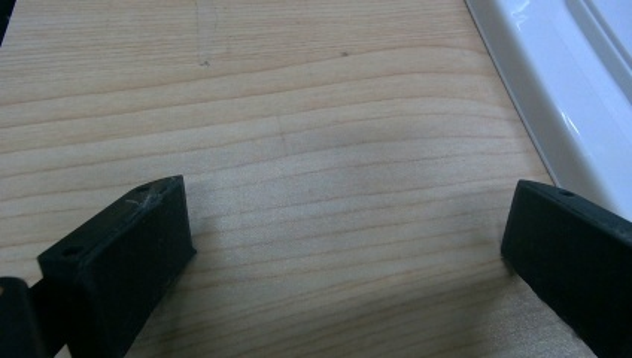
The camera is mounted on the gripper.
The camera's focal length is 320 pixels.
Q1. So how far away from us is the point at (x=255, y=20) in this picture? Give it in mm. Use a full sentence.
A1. Measured from the camera, the point at (x=255, y=20) is 136 mm away.

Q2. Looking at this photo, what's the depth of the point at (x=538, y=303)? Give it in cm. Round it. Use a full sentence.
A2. The point at (x=538, y=303) appears at a camera distance of 9 cm.

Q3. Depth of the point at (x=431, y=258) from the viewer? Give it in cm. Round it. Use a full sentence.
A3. The point at (x=431, y=258) has a depth from the camera of 10 cm.

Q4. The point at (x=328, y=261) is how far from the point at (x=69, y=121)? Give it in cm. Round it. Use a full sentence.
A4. The straight-line distance between the point at (x=69, y=121) and the point at (x=328, y=261) is 10 cm.

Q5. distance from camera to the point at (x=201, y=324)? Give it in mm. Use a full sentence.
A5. The point at (x=201, y=324) is at a depth of 88 mm.

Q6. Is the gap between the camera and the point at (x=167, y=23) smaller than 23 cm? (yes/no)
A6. Yes.

